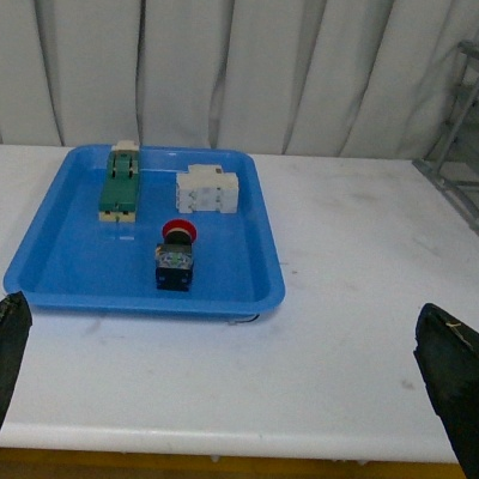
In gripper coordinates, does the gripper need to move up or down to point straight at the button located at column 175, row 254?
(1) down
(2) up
1
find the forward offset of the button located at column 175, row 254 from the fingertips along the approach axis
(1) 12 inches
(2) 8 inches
1
